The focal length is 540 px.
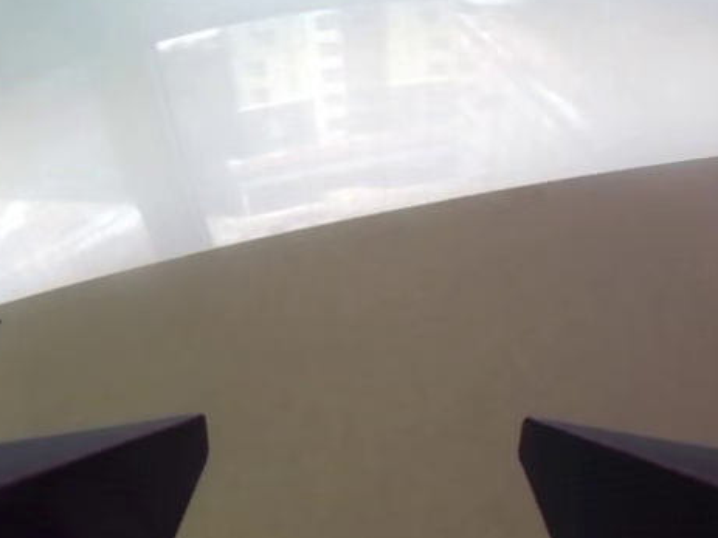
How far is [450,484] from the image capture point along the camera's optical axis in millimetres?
339

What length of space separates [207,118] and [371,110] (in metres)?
0.211

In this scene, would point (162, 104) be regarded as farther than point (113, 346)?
Yes

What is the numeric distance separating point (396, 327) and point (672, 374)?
23.8cm

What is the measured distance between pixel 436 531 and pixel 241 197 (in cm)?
53.4

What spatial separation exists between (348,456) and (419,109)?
49.0 cm

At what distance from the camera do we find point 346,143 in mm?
707

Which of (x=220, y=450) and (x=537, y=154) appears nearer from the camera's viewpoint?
(x=220, y=450)

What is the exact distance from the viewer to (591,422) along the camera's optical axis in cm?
36.2

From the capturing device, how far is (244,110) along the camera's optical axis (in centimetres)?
63.8

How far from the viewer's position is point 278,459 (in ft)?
1.178

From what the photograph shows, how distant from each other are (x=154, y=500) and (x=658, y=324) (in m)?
0.451

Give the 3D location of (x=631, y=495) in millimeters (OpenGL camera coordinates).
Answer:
(40, -32, -65)

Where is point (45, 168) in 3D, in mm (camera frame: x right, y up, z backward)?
(-408, 136, -606)

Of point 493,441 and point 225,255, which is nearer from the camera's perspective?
point 493,441

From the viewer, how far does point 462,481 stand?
1.115ft

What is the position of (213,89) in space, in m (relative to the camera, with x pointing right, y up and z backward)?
(-0.175, 0.219, -0.606)

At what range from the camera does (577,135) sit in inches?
30.82

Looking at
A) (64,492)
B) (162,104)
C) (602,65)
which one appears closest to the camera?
(64,492)

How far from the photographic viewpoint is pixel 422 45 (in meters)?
0.629

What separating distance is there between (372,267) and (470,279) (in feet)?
0.290

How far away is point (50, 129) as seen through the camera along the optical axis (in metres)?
0.573

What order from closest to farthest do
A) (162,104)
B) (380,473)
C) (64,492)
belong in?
(64,492) < (380,473) < (162,104)
